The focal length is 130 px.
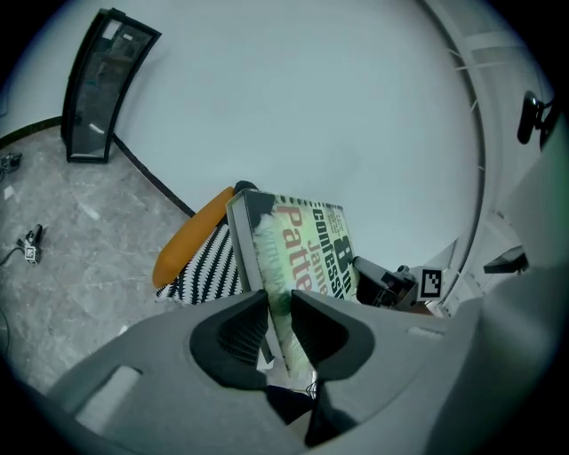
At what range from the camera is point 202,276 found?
1.771 feet

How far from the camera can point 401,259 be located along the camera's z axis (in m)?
1.234

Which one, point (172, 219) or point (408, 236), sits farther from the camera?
point (408, 236)

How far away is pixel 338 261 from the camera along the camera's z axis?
0.192 meters

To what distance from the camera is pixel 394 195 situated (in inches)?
32.99

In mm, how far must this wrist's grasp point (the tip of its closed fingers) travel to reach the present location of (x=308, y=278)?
30

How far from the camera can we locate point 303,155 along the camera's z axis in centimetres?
75.3

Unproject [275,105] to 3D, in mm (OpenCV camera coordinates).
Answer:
(-54, -674, 593)

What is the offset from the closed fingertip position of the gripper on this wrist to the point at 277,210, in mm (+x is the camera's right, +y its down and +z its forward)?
(-15, -69, 17)

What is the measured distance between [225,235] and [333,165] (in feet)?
2.630

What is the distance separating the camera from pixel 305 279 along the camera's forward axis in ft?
0.431

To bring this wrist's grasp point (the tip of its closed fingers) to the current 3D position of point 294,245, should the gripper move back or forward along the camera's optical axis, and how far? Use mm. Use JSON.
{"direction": "forward", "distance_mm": 21}

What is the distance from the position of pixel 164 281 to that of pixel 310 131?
101.2 centimetres

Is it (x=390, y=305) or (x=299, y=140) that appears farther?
(x=299, y=140)

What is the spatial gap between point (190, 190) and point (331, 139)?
1.049 m

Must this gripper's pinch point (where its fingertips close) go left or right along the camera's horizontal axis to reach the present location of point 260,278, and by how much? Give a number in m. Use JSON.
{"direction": "left", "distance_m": 0.028}

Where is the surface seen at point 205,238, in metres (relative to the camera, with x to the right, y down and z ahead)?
(-0.347, 0.052, 0.540)

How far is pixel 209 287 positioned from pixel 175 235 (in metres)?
0.286

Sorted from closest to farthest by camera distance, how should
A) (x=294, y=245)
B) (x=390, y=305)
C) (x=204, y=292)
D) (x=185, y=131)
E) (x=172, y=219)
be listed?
(x=294, y=245), (x=390, y=305), (x=204, y=292), (x=185, y=131), (x=172, y=219)

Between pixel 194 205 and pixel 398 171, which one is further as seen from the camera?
pixel 194 205

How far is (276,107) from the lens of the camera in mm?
602

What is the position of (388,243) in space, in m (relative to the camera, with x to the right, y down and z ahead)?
(0.992, 0.166, 1.106)

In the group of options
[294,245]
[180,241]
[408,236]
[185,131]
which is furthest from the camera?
[408,236]

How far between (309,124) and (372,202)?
0.687m

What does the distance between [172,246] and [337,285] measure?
1.655 ft

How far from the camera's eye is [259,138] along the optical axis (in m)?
0.702

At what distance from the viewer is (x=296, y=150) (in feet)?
2.421
